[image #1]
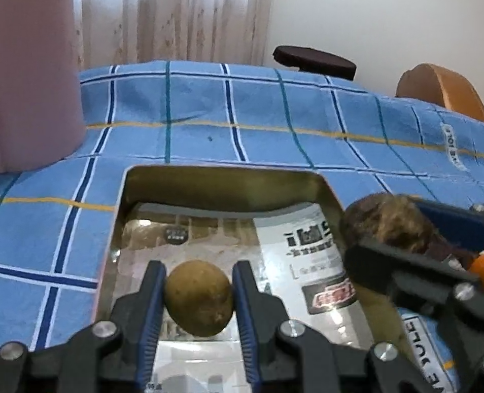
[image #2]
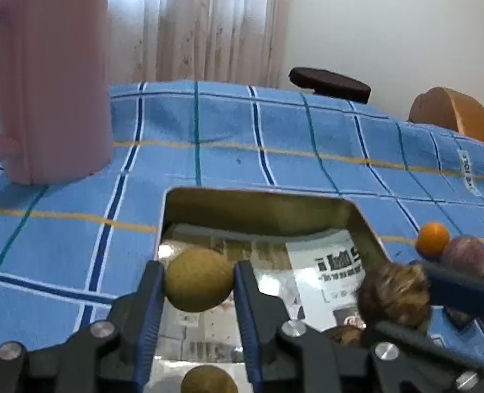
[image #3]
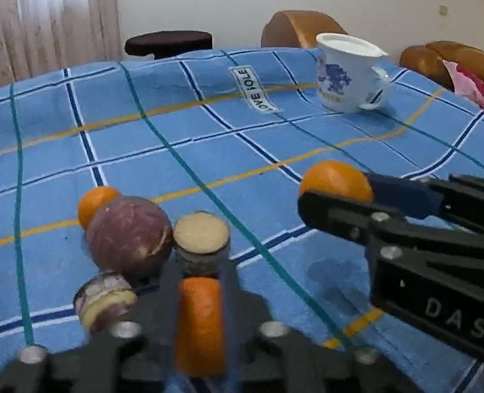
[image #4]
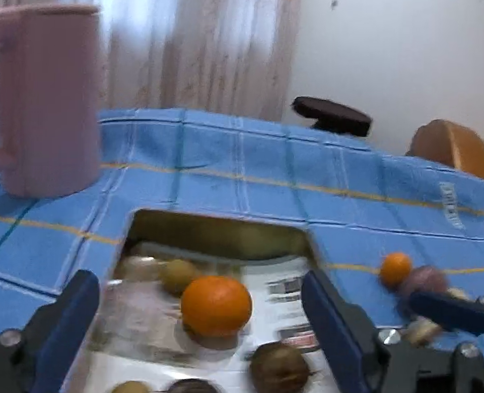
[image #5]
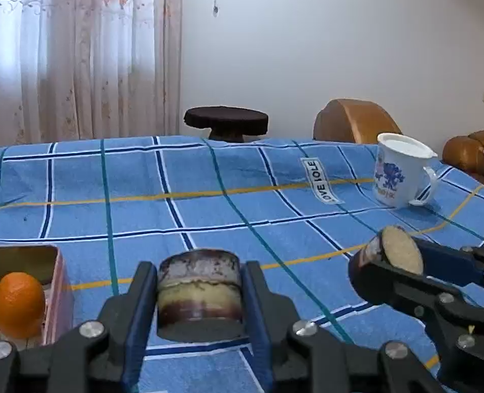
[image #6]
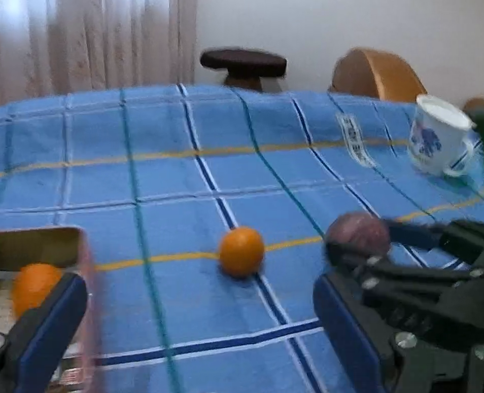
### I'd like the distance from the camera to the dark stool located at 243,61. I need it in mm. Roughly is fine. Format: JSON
{"answer_mm": 1894}

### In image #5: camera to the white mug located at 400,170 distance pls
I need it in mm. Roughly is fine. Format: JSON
{"answer_mm": 427}

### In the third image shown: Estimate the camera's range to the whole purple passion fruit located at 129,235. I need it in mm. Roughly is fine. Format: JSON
{"answer_mm": 154}

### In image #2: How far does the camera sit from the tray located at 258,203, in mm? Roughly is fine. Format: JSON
{"answer_mm": 235}

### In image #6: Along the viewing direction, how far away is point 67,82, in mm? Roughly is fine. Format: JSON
{"answer_mm": 1152}

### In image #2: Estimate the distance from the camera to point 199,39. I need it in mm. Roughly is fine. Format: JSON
{"answer_mm": 1381}

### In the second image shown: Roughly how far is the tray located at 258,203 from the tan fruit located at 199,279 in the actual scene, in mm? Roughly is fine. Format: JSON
{"answer_mm": 131}

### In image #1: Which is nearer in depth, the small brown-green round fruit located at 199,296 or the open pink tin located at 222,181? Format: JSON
{"answer": "small brown-green round fruit"}

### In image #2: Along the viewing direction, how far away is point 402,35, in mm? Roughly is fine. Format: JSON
{"answer_mm": 2027}

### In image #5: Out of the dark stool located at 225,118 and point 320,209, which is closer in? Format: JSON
{"answer": "point 320,209"}

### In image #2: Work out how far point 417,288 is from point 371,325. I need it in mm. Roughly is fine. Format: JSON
{"answer_mm": 27}

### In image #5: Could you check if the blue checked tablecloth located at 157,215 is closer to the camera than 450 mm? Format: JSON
{"answer": true}

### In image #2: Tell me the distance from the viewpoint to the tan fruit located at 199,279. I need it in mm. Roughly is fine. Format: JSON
{"answer_mm": 109}

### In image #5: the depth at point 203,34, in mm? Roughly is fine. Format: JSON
{"answer_mm": 2353}

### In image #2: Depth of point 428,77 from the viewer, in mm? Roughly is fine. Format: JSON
{"answer_mm": 2089}

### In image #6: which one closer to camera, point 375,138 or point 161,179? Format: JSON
{"answer": "point 161,179"}

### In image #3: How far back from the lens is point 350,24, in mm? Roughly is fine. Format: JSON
{"answer_mm": 2214}

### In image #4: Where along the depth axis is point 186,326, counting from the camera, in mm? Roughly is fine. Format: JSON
{"answer_mm": 203}

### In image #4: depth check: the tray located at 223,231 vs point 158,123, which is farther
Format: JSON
{"answer": "point 158,123"}

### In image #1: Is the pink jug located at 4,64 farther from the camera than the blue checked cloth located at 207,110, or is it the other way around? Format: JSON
{"answer": "blue checked cloth"}

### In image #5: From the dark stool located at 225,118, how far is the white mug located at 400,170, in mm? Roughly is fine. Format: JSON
{"answer_mm": 1734}

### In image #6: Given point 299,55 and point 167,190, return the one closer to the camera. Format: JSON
{"answer": "point 167,190"}

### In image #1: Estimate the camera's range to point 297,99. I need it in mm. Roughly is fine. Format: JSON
{"answer_mm": 409}

